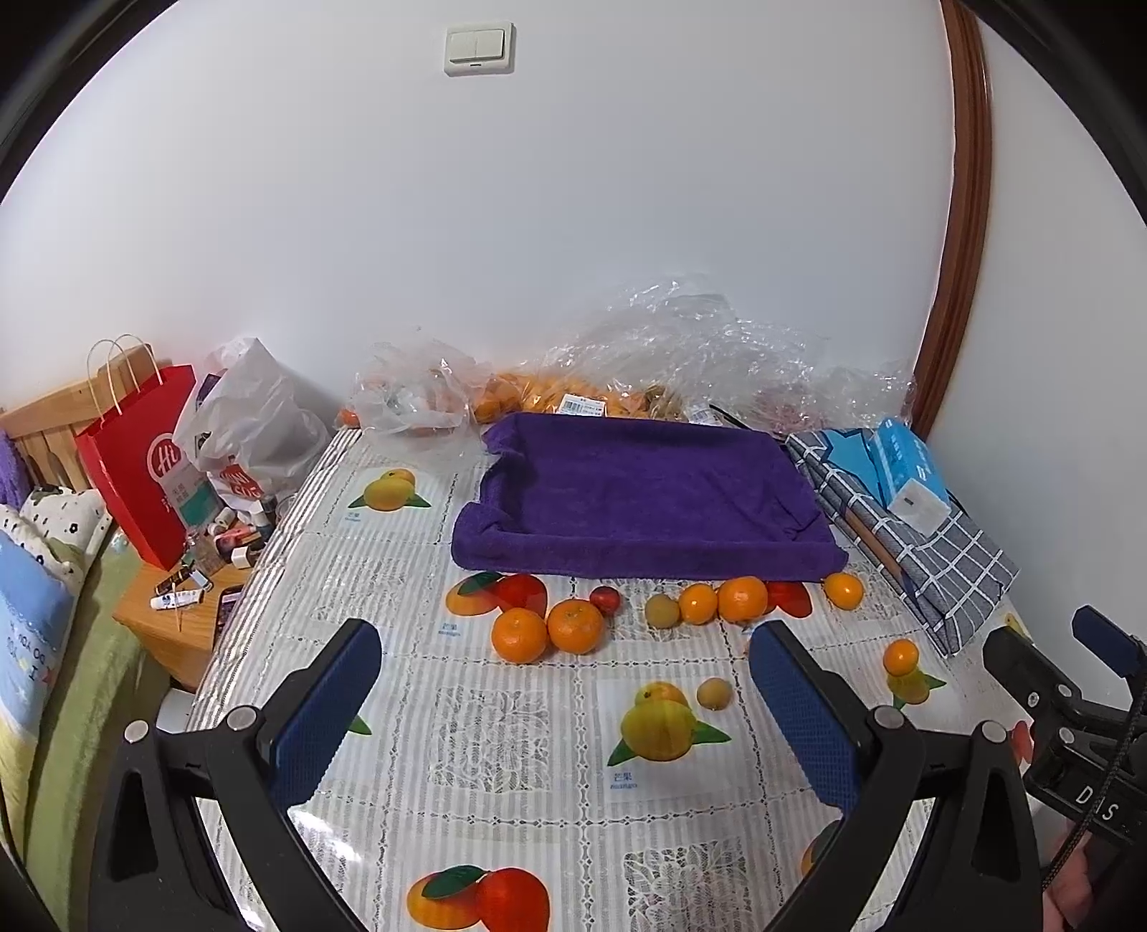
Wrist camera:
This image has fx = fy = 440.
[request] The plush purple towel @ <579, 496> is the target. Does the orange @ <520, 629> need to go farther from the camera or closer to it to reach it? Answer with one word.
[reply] farther
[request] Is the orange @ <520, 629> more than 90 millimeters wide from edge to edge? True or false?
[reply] false
